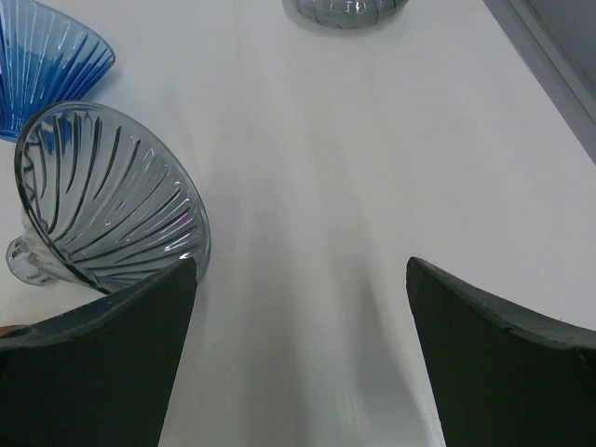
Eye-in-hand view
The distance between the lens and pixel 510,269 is 8.2 inches.
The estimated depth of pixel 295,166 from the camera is 9.9 inches.
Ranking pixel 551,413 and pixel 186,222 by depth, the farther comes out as pixel 186,222.
